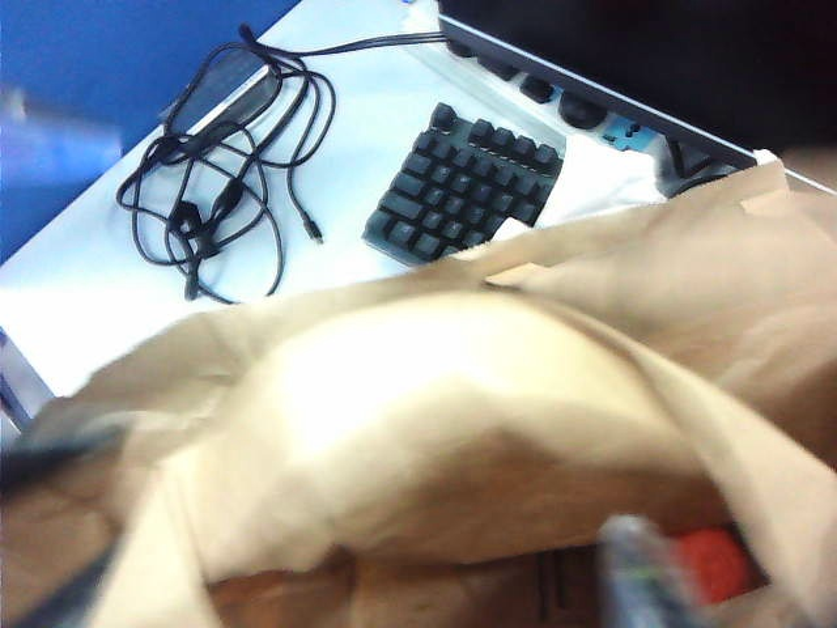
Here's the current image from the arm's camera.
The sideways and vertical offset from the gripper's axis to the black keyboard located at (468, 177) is 3.6 cm to the right and 8.0 cm down.
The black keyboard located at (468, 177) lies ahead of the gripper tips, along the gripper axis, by 41.6 cm.
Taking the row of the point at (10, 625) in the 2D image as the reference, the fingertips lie above it.
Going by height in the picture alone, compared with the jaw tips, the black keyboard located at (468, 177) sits higher.
